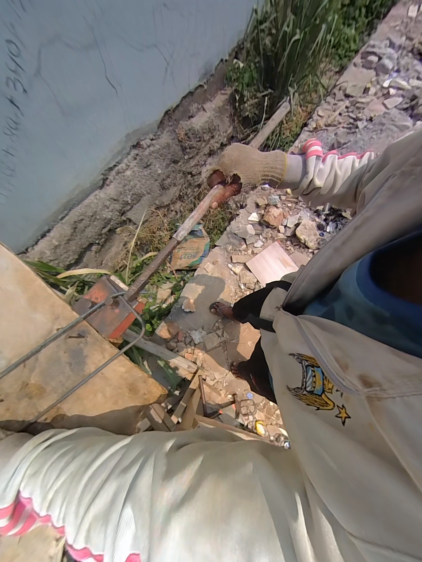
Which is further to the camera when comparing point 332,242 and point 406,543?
point 332,242

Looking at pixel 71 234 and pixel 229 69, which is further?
pixel 229 69

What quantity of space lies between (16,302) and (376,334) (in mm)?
566

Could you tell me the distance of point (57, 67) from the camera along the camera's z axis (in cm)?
75.5

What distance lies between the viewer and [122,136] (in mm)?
1147

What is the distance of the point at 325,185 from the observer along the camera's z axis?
36.8cm

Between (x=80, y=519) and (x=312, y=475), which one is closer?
(x=312, y=475)

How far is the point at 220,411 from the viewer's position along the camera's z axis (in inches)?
44.23

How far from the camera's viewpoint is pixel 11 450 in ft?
0.850

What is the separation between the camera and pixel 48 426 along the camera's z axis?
1.040 ft

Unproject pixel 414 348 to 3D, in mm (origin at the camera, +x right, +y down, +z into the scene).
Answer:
(133, 45, 123)

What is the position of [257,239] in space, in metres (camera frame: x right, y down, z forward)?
(0.386, -0.347, 1.555)

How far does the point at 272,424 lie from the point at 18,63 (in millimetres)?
2053

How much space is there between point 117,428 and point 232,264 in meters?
1.273

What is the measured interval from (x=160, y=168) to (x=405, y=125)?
214.3 centimetres

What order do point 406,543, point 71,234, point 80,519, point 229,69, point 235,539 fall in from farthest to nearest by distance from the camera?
point 229,69 > point 71,234 > point 80,519 > point 235,539 > point 406,543

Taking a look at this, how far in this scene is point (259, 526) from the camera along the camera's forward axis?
0.390 feet

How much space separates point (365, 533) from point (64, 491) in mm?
277

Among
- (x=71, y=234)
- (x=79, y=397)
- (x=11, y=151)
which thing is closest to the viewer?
(x=79, y=397)

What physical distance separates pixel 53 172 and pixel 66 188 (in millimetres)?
103

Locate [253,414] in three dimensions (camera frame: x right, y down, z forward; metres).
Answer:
(0.272, 0.849, 1.188)

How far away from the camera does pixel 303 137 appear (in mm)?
2072

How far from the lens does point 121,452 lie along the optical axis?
221 millimetres
